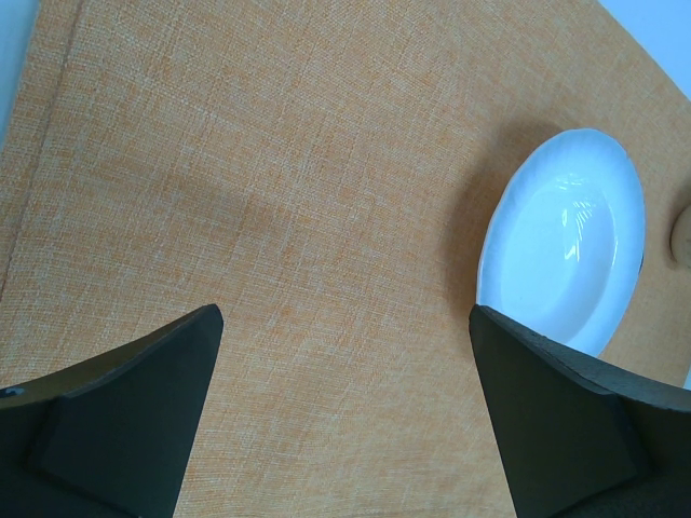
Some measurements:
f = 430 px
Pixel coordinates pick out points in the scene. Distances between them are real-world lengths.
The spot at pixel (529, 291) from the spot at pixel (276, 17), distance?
About 27.7 cm

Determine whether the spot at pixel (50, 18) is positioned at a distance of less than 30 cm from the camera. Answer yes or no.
Yes

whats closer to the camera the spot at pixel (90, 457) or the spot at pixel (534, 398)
The spot at pixel (90, 457)

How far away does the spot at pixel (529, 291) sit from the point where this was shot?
About 35.3 cm

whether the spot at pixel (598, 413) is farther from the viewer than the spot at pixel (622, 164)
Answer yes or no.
No

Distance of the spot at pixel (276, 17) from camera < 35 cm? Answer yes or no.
Yes

